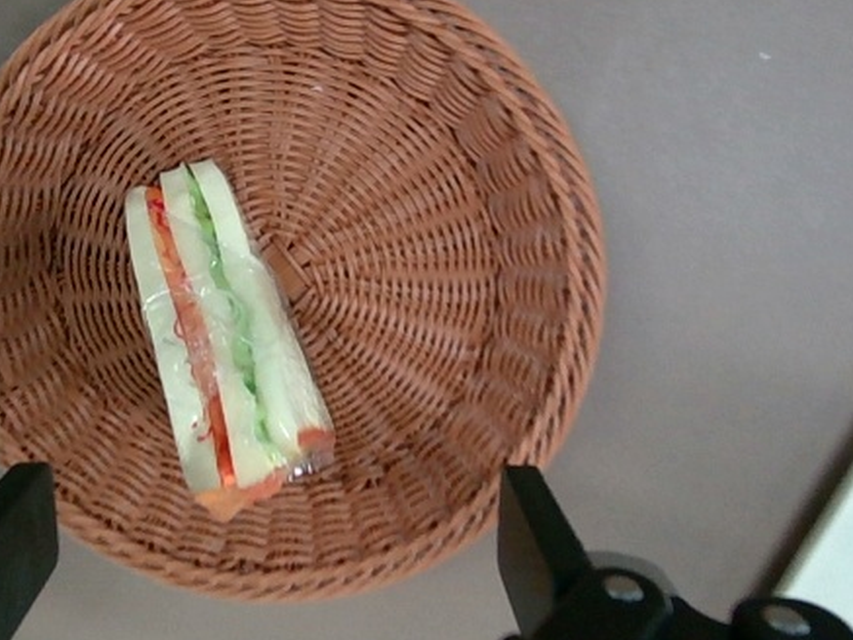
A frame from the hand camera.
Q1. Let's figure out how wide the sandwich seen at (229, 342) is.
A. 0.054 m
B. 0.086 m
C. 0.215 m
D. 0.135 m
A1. A.

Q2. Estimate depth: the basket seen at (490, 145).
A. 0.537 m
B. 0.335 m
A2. B.

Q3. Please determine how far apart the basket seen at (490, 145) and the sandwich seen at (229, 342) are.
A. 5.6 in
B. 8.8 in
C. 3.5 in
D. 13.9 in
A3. A.

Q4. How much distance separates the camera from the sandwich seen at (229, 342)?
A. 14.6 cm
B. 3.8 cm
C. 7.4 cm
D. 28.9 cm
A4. D.

